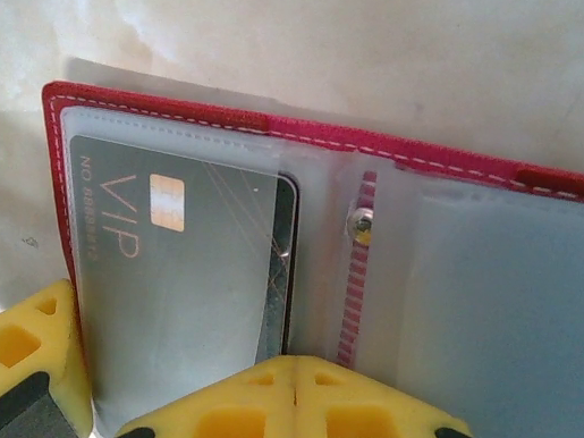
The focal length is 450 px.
camera to the spot at [284, 209] distance pls
Report lengths in meters. Return JSON.
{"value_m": 0.084}
Does the spot at [132, 389] lie farther from the camera than the spot at [413, 278]? Return JSON.
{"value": true}
How far into the scene is the spot at [27, 361], counting from the camera in meters? Return JSON.
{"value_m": 0.098}
How much further away from here is the spot at [118, 365] than the spot at [494, 107] in meters? Return JSON.
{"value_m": 0.051}
What's the camera depth reading for the spot at [369, 173] in meters? Return JSON.
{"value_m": 0.076}
Not the pixel distance, the real one: how far is the spot at [413, 278] from the spot at [132, 389] in meters? Return JSON.
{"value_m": 0.082}
distance from the spot at [369, 173] to the spot at [27, 361] in meters? Return JSON.
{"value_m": 0.085}
